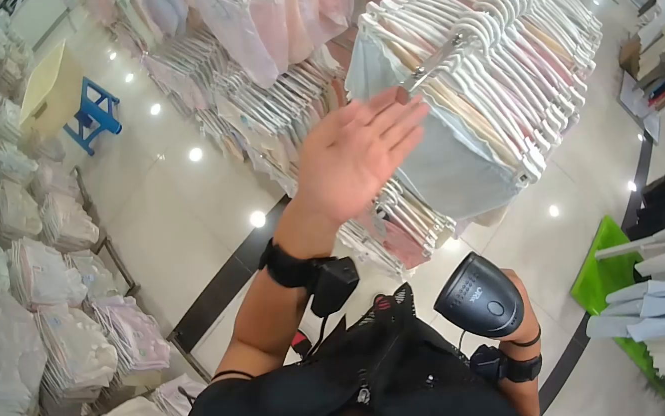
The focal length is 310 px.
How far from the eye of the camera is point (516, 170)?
273 mm

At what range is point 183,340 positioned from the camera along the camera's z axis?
1373mm

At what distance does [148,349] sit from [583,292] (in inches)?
87.22

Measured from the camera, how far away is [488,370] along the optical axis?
294 millimetres

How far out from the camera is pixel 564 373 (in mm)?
1180

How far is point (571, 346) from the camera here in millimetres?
1237

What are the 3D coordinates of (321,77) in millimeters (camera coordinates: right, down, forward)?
(-31, -311, 691)

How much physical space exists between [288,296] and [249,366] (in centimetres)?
9.2

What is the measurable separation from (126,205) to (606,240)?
3.06 m

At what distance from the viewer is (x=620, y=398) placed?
4.173 ft

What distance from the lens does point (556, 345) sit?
126.1cm

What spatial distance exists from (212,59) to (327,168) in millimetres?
742

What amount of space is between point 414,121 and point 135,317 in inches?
51.67

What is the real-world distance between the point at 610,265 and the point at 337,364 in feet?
6.31

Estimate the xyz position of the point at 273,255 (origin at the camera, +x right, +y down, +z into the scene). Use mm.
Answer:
(-58, 45, 293)

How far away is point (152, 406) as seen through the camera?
25.66 inches

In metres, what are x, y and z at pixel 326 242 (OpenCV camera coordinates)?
(-0.006, 0.033, 0.293)

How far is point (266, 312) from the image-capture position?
322 mm
